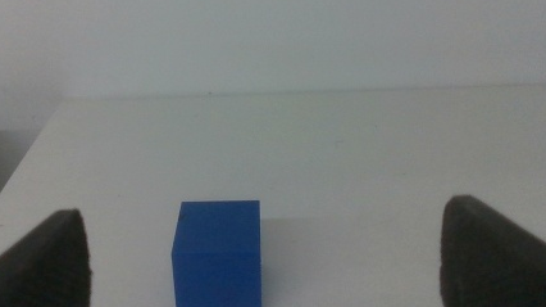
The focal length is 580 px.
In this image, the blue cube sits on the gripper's left.
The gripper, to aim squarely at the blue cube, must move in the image down.
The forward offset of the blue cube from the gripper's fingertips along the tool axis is 0.167 m.
